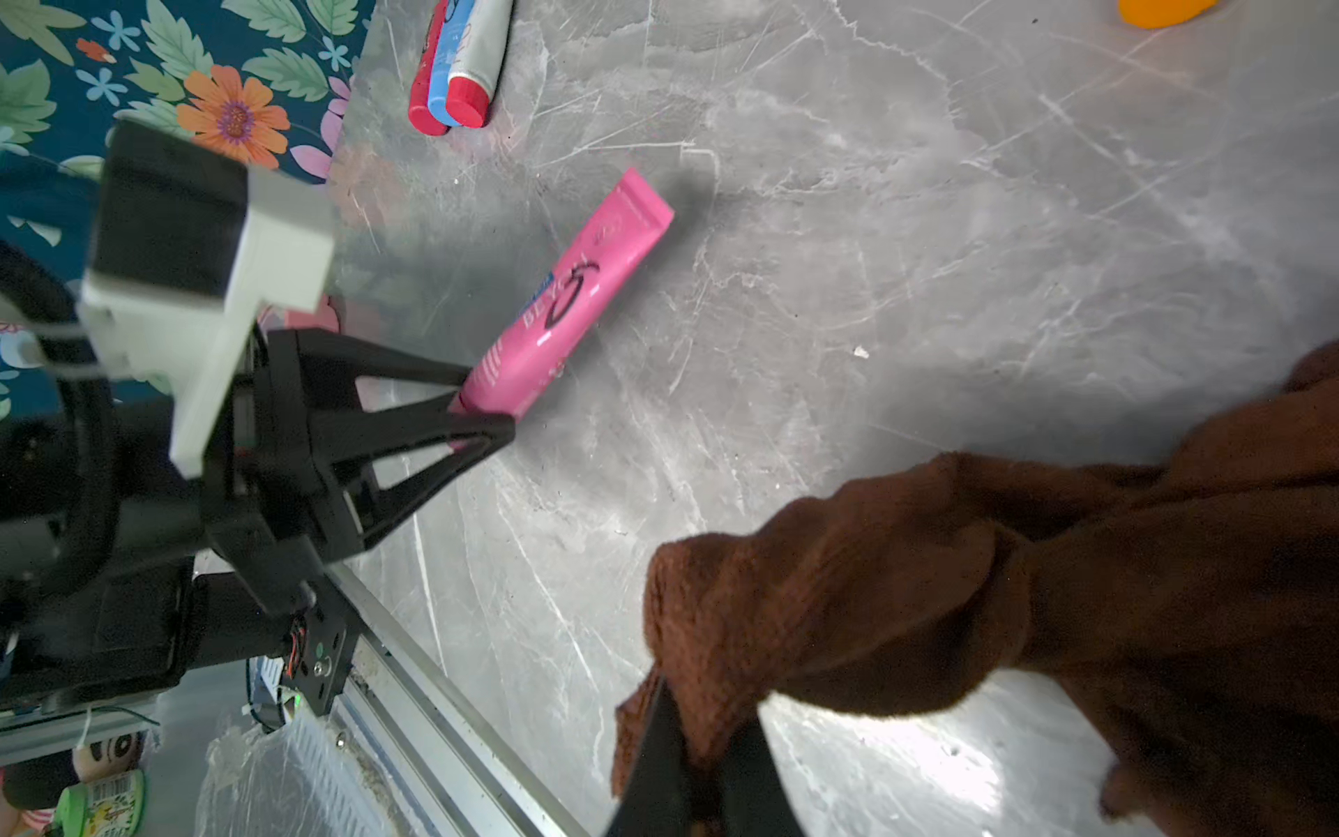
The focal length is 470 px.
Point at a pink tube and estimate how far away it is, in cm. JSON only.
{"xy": [518, 367], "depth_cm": 21.9}
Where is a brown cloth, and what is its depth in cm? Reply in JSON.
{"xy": [1151, 585], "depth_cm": 11.9}
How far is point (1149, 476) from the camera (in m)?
0.133
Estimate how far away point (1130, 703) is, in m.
0.124
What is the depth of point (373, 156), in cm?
49.3
